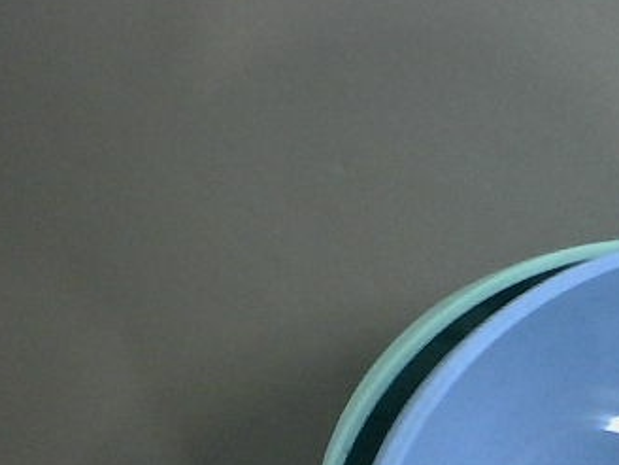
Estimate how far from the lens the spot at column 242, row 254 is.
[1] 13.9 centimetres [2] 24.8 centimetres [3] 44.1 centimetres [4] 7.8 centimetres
[2]
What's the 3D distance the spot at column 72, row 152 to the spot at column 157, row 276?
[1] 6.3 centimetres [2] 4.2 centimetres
[2]
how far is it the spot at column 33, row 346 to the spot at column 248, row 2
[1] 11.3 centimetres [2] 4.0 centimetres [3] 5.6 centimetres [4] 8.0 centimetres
[1]
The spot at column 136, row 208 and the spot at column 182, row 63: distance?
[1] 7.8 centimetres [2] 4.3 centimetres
[2]
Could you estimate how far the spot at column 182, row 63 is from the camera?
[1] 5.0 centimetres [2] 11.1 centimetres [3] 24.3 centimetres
[3]
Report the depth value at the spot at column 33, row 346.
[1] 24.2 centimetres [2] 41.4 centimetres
[1]
